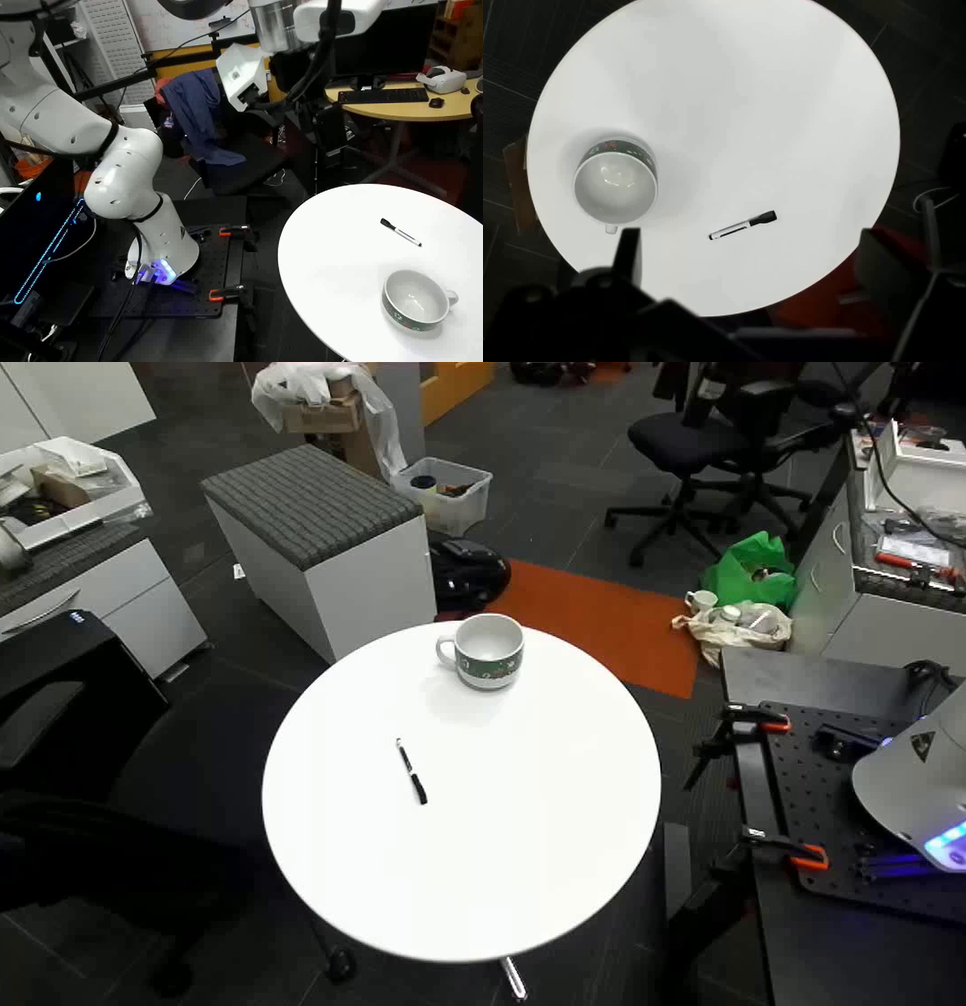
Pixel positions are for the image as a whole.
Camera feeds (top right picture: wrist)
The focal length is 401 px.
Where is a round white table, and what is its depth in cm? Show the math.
Pixel: (746, 110)
Edge pixels: (526, 158), (898, 158)
Size in the image = 898 − 526 = 372 px
Actual size ≈ 59.8 cm
Depth = focal length × actual size ÷ size in the image = 401 × 59.8 ÷ 372 = 64.5 cm
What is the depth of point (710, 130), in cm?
61.8
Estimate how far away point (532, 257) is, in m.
1.566
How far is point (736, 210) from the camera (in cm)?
69.5
